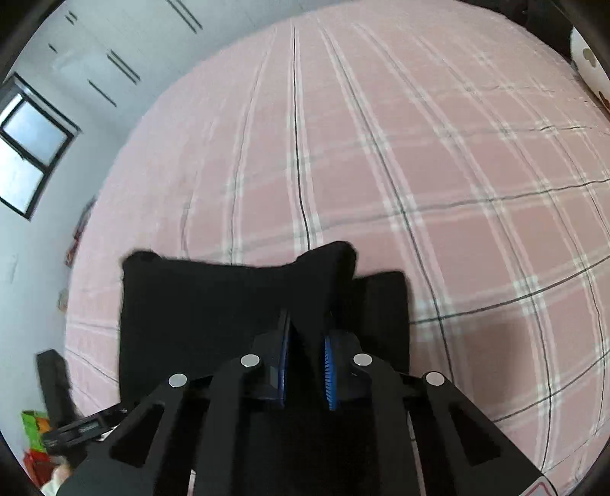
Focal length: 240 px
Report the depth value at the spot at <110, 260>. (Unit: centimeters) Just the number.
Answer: 42.2
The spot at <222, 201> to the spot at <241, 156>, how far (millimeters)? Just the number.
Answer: 82
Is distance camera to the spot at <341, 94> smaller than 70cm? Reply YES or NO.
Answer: YES
